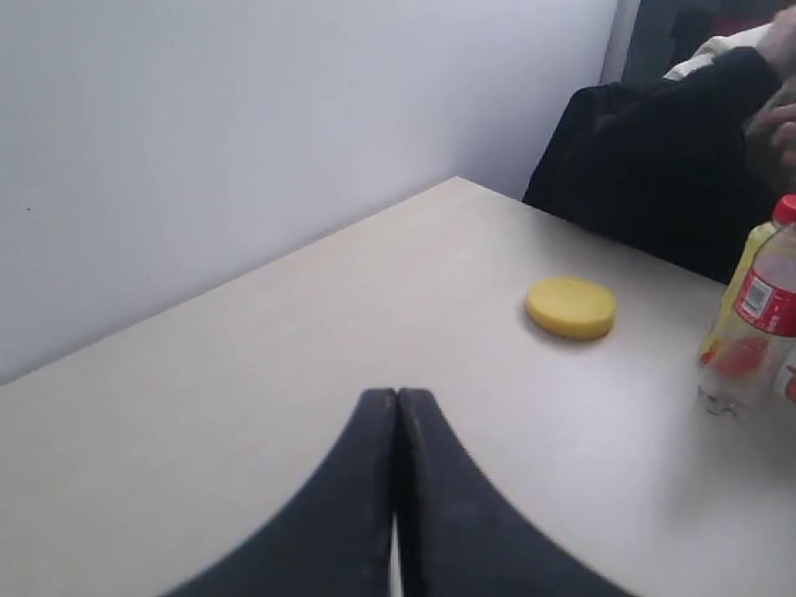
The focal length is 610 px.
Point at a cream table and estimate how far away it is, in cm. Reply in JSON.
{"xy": [311, 336], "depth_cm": 67.2}
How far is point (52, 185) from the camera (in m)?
0.55
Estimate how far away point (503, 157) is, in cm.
106.8
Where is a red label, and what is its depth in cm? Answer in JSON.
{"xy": [761, 326], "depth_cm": 52.1}
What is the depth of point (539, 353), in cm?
66.5
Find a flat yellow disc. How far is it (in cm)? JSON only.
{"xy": [571, 309], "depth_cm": 69.3}
